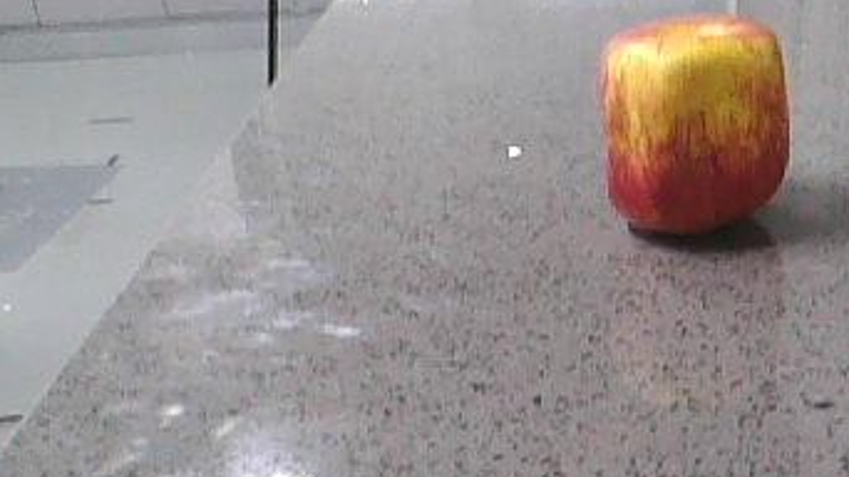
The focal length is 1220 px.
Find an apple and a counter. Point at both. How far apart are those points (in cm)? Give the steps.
Apple: pixel (696, 122), depth ≈ 39.0 cm
Counter: pixel (527, 436), depth ≈ 31.8 cm
Difference across the image ≈ 11.0 cm
Depth difference = 39.0 - 31.8 = 7.2 cm
Straight-line distance = √(difference across the image² + depth difference²) = √(11.0² + 7.2²) = 13.1 cm
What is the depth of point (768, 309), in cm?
37.3
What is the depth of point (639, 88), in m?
0.390
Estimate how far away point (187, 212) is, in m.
0.474
